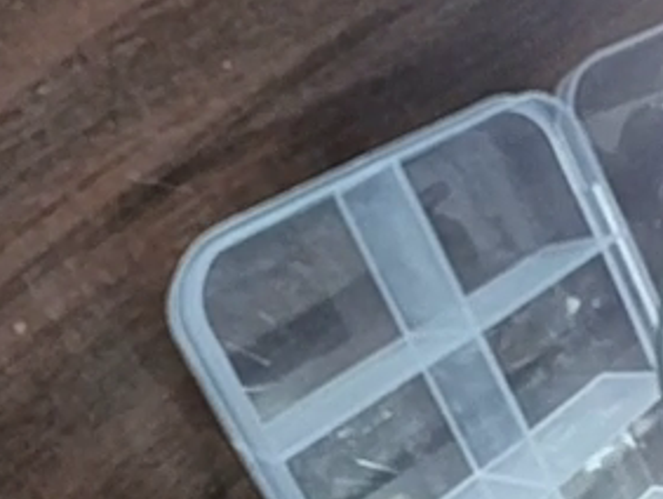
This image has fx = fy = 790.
Could you figure out which of point (501,281) and the desk at (36,15) is farther away?
A: point (501,281)
B: the desk at (36,15)
Answer: A
How far does the desk at (36,15) sit from point (501,281)?
A: 38.0cm
B: 8.2cm
C: 17.6cm
D: 81.7cm
Answer: B
I'd like the distance from the camera to point (511,375).
A: 73.4cm
B: 22.4cm
C: 40.5cm
D: 12.4cm
Answer: D
please estimate depth for point (175,109)
A: 5.0cm
B: 2.3cm
C: 23.9cm
D: 11.0cm
Answer: D
Depth check: which is nearer the camera, point (546,297) or point (59,34)?
A: point (546,297)
B: point (59,34)
Answer: B
i need the depth for point (466,328)
A: 12.2cm
B: 7.3cm
Answer: A
Distance between point (382,36) and point (59,34) please
A: 5.0cm
B: 15.0cm
C: 8.7cm
Answer: A
